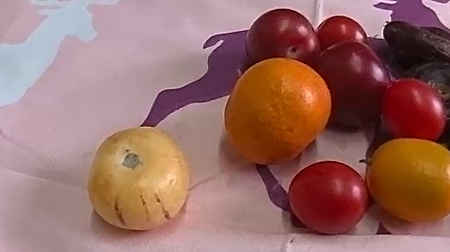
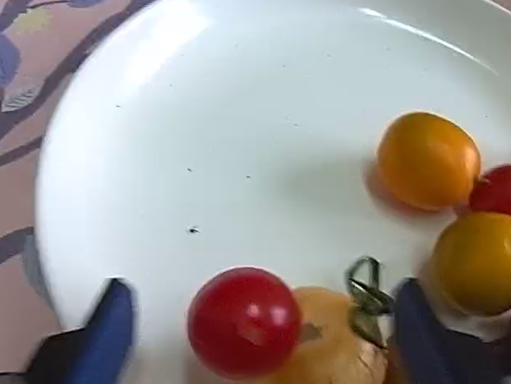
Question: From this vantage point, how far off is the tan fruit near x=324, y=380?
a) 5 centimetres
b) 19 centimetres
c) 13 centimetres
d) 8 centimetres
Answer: c)

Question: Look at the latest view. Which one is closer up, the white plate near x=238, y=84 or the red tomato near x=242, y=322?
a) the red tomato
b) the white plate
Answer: a)

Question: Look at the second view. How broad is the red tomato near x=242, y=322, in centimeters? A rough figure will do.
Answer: 3 centimetres

